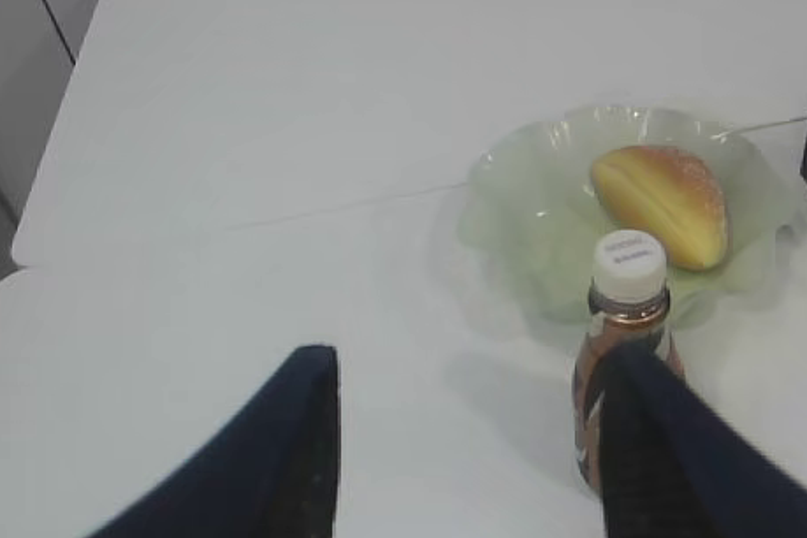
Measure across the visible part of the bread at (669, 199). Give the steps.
Real span ≈ 10.0 cm
Edges: (607, 153), (726, 241)
Apparent span = √((726 − 607)² + (241 − 153)²) = 148 px
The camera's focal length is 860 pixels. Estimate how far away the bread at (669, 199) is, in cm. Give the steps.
Depth = focal length × real span ÷ apparent span = 860 × 10.0 ÷ 148 = 58.1 cm
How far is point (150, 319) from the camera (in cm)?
61.6
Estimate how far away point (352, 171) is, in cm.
71.9
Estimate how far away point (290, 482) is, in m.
0.090
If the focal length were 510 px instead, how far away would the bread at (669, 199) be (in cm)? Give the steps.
Depth = focal length × real span ÷ apparent span = 510 × 10.0 ÷ 148 = 34.5 cm
